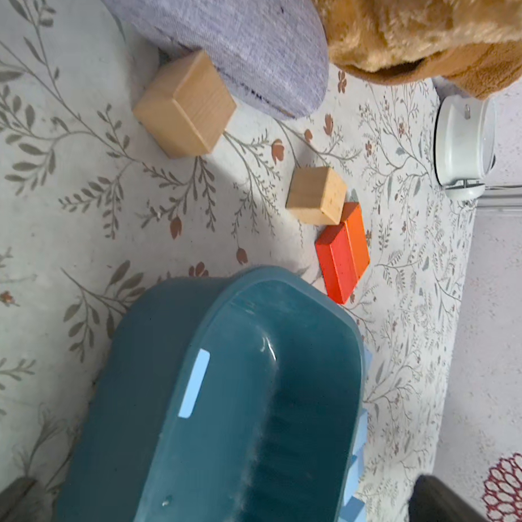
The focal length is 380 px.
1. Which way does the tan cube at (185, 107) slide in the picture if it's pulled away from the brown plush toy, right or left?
left
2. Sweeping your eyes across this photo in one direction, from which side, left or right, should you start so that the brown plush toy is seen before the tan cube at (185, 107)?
right
